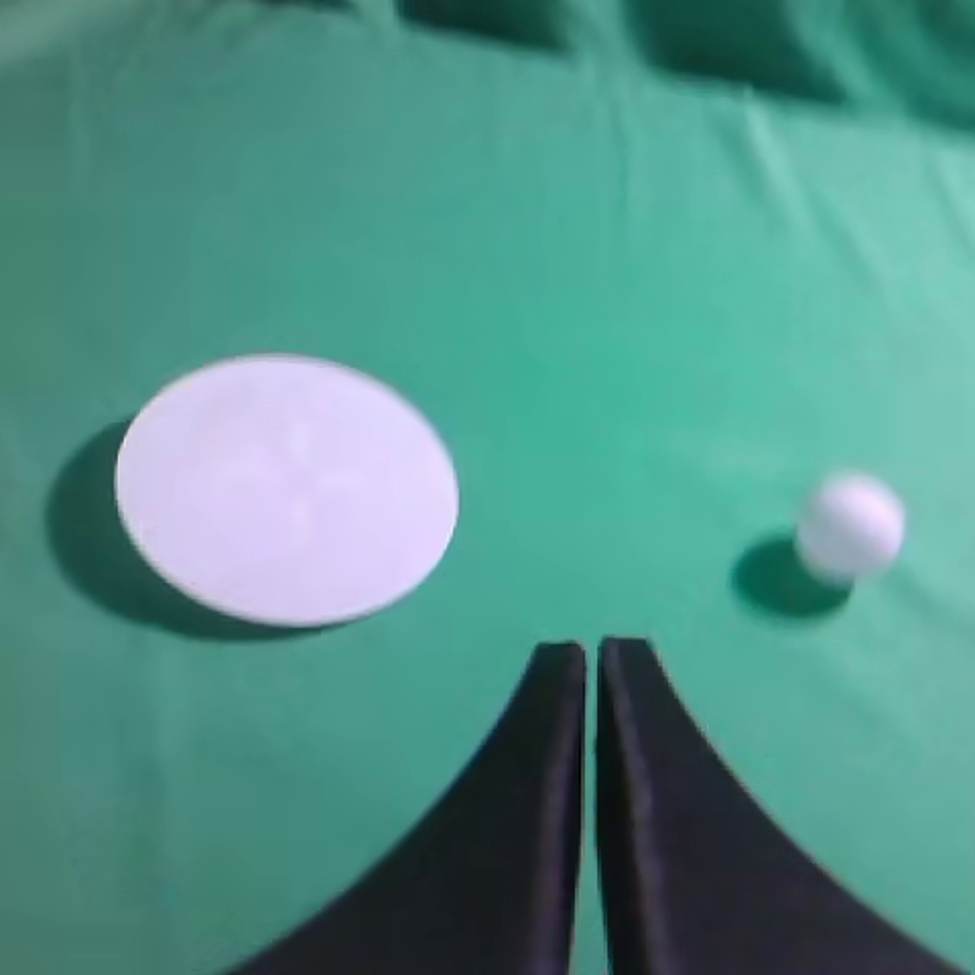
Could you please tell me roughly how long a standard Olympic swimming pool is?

50 metres

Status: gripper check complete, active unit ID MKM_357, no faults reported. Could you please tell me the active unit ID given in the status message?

MKM_357

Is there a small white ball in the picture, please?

Yes, there is a small white ball on the right side.

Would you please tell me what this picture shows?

A pale, flat, round plate-like object and a small white ball rest on green fabric, with the dark jaws of a gripper reaching in from the bottom.

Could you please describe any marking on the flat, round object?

It has a faint, cross-like pale marking near its middle.

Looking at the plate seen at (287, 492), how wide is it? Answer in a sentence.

Edge to edge, the plate seen at (287, 492) spans 11.8cm.

